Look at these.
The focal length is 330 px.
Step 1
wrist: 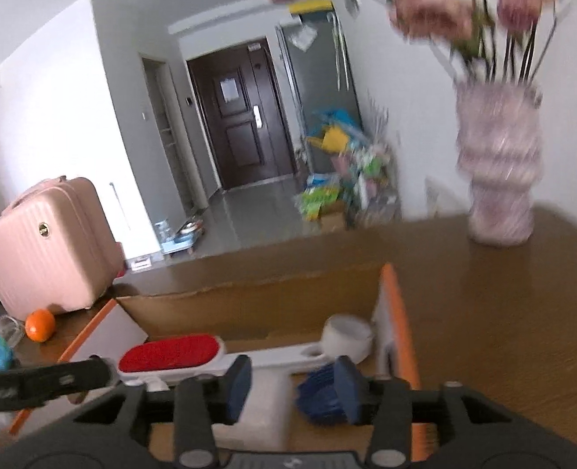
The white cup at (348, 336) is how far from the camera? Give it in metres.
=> 0.264 m
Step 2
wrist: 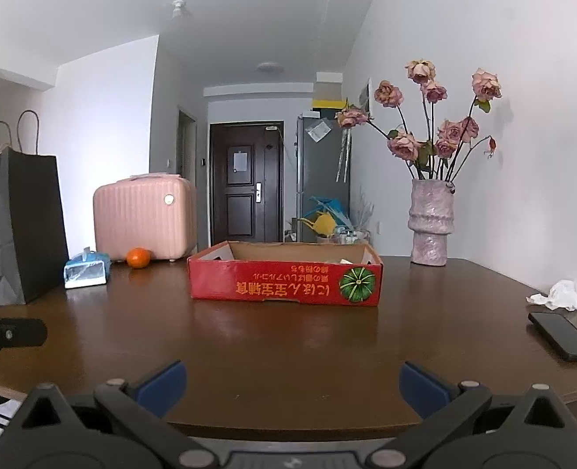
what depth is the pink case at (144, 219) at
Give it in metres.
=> 0.853 m
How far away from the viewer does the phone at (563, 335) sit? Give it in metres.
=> 0.328 m
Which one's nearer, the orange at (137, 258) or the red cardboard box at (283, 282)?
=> The red cardboard box
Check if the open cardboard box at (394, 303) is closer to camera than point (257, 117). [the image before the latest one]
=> Yep
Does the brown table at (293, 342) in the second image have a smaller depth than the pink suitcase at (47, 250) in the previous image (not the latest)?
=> Yep
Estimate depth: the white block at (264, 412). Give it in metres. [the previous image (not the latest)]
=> 0.200 m
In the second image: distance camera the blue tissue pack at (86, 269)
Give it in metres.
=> 0.628 m
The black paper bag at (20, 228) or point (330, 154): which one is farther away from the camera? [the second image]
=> Point (330, 154)
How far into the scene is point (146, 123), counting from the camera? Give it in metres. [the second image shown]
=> 2.867 m
